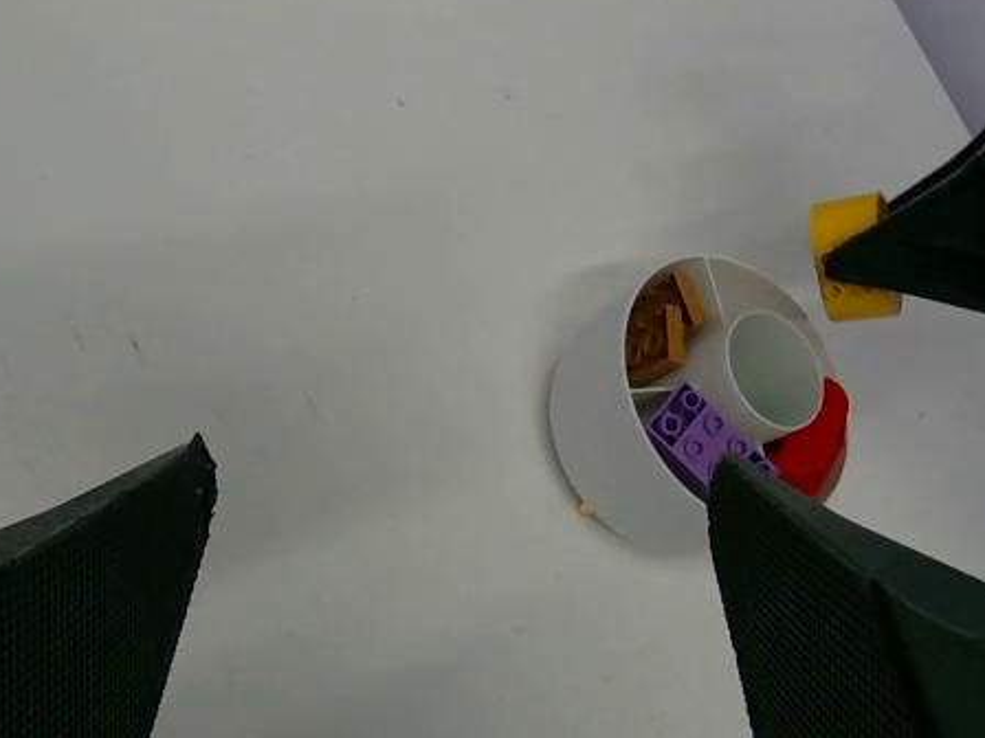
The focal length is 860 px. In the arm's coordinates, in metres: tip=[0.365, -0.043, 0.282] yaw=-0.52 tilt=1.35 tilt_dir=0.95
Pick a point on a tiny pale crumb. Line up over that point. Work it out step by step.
Tiny pale crumb: at (585, 510)
Where the gripper would land: (210, 645)
Offset right in the picture ≈ 0.189 m
Offset up in the picture ≈ 0.085 m
Picture right, in the arm's axes = (cos(yaw), sin(yaw)) = (cos(-0.52), sin(-0.52)) = (0.868, -0.497)
Picture up, in the arm's axes = (-sin(yaw), cos(yaw)) = (0.497, 0.868)
Move = offset right × picture right + offset up × picture up = 0.189 × (0.868, -0.497) + 0.085 × (0.497, 0.868) = (0.206, -0.020) m
Target = tip + move = (0.365, -0.043) + (0.206, -0.020) = (0.571, -0.063) m
Distance to move = √(0.206² + (-0.020)²) = 0.207 m
Lined up to begin with (within 0.02 m)? 0.207 ≥ 0.02, so no
